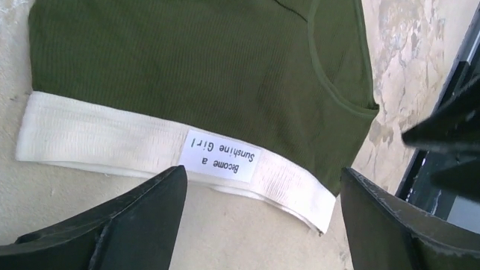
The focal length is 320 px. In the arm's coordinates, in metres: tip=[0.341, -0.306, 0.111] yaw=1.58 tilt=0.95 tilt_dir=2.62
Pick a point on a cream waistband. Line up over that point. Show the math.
Cream waistband: pixel (81, 136)
Spot straight below the gripper: (187, 147)
Offset right in the image ≈ -0.064 m
Offset up in the image ≈ 0.012 m
Image right, in the arm's axes = (cos(yaw), sin(yaw)) = (cos(1.58), sin(1.58)) = (-0.009, 1.000)
Image up, in the arm's axes = (-sin(yaw), cos(yaw)) = (-1.000, -0.009)
Move = offset right · image right + offset up · image up = -0.064 · (-0.009, 1.000) + 0.012 · (-1.000, -0.009) = (-0.011, -0.064) m
Target = tip + move = (0.341, -0.306) + (-0.011, -0.064) = (0.330, -0.370) m
Distance to move = √((-0.011)² + (-0.064)²) = 0.065 m
Lined up before the move (within 0.02 m)? 0.065 ≥ 0.02, so no
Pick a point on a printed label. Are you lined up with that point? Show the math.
Printed label: pixel (217, 157)
Spot straight below the gripper: (187, 147)
Offset right in the image ≈ 0.024 m
Offset up in the image ≈ -0.009 m
Image right, in the arm's axes = (cos(yaw), sin(yaw)) = (cos(1.58), sin(1.58)) = (-0.009, 1.000)
Image up, in the arm's axes = (-sin(yaw), cos(yaw)) = (-1.000, -0.009)
Move = offset right · image right + offset up · image up = 0.024 · (-0.009, 1.000) + (-0.009) · (-1.000, -0.009) = (0.009, 0.024) m
Target = tip + move = (0.341, -0.306) + (0.009, 0.024) = (0.350, -0.282) m
Distance to move = √(0.009² + 0.024²) = 0.026 m
Lined up (within 0.02 m)? 0.026 ≥ 0.02, so no
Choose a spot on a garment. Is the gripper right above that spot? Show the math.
Garment: pixel (222, 54)
Spot straight below the gripper: (187, 147)
Offset right in the image ≈ 0.027 m
Offset up in the image ≈ 0.067 m
Image right, in the arm's axes = (cos(yaw), sin(yaw)) = (cos(1.58), sin(1.58)) = (-0.009, 1.000)
Image up, in the arm's axes = (-sin(yaw), cos(yaw)) = (-1.000, -0.009)
Move = offset right · image right + offset up · image up = 0.027 · (-0.009, 1.000) + 0.067 · (-1.000, -0.009) = (-0.067, 0.026) m
Target = tip + move = (0.341, -0.306) + (-0.067, 0.026) = (0.274, -0.280) m
Distance to move = √((-0.067)² + 0.026²) = 0.072 m
Lined up (within 0.02 m)? 0.072 ≥ 0.02, so no
